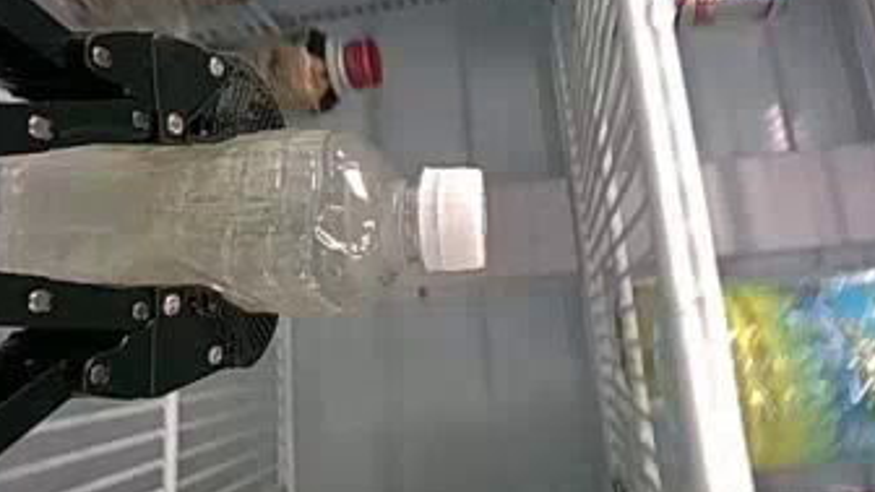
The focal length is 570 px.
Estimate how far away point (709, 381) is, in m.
0.151
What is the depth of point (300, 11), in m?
0.548
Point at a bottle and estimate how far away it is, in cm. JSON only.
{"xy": [274, 217], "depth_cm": 14.5}
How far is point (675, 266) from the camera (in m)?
0.159
